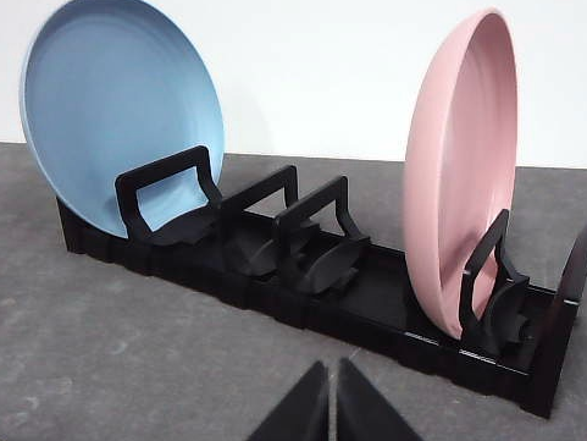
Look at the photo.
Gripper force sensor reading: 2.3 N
Query: I'm trying to tell which is farther from the camera, the blue plate at x=118, y=108 or the pink plate at x=460, y=167. Answer in a sentence.
Result: Of the blue plate at x=118, y=108 and the pink plate at x=460, y=167, the camera is farther from the blue plate.
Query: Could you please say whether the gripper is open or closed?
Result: The gripper looks closed, or very nearly so.
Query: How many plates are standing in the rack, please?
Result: Two plates.
Query: Distance of point x=566, y=148 from the lens? Answer in a sentence.
Result: The image puts point x=566, y=148 at a depth of 69.5cm.
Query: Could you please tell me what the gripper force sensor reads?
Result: It reads 2.3 N.
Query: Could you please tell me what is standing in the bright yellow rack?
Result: The rack is actually black, not yellow.
